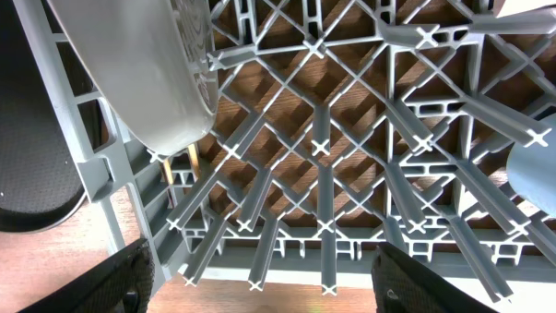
Laterally, the cup at (538, 165) lies away from the gripper tips by 17.8cm to the right.
Laterally, the round tray at (12, 165) lies away from the gripper tips by 29.8cm to the left.
Projected onto the approach axis, the distance from the fingertips to the cup at (538, 165) comes to 9.7cm.
Looking through the camera, the round tray at (12, 165) is about 35.7cm away.
